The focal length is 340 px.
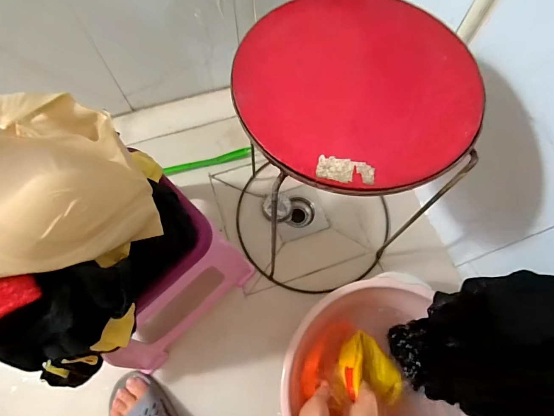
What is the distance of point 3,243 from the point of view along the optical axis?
0.889 ft

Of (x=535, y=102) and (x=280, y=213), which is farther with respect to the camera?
(x=280, y=213)

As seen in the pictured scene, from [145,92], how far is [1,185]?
66.8 centimetres

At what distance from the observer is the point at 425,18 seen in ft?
1.333

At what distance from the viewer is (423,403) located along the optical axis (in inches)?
24.53

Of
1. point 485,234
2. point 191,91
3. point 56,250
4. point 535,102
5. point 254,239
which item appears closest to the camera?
point 56,250

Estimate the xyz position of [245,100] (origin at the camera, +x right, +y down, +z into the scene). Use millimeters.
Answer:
(-33, -113, 355)

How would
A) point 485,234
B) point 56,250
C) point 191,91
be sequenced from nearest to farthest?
point 56,250 → point 485,234 → point 191,91

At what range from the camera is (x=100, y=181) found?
13.45 inches

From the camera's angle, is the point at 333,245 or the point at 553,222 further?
the point at 333,245

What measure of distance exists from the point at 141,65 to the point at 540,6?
775mm

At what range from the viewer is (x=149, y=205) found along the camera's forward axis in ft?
1.312

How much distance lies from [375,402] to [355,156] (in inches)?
16.75

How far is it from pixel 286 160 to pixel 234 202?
50.4cm

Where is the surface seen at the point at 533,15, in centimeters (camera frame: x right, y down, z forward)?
(32.8, -24.5, 42.8)

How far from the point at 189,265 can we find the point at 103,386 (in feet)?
1.245

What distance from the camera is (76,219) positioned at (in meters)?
0.309

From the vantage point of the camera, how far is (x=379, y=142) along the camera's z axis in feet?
1.088

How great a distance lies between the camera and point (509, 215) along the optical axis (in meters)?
0.563

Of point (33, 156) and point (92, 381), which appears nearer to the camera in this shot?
point (33, 156)

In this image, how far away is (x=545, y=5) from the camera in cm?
41.3

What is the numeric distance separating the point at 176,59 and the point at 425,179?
73.6 centimetres

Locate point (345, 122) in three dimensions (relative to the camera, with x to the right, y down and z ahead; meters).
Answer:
(0.070, -0.086, 0.340)
